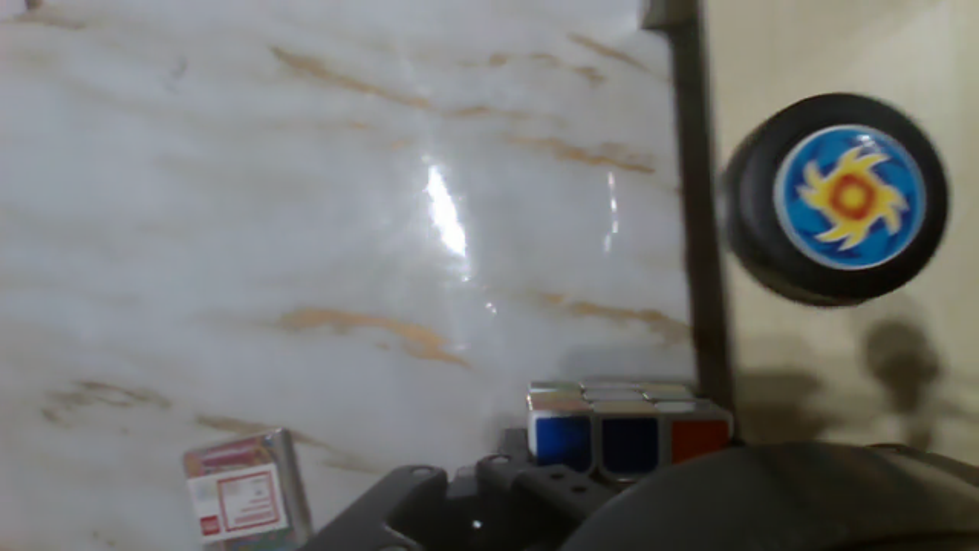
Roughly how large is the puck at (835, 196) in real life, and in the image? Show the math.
Physical size ≈ 7.4 cm
Edges: (835, 94), (835, 305)
Size in the image = 305 − 94 = 211 px
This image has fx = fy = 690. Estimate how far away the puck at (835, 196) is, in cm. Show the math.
Distance = focal length × physical size ÷ size in the image = 690 × 7.4 ÷ 211 = 24.2 cm
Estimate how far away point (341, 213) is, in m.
0.400
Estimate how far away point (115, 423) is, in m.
0.396
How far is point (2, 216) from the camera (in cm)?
39.9
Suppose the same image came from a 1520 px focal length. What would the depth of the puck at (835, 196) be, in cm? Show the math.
Distance = focal length × physical size ÷ size in the image = 1520 × 7.4 ÷ 211 = 53.3 cm
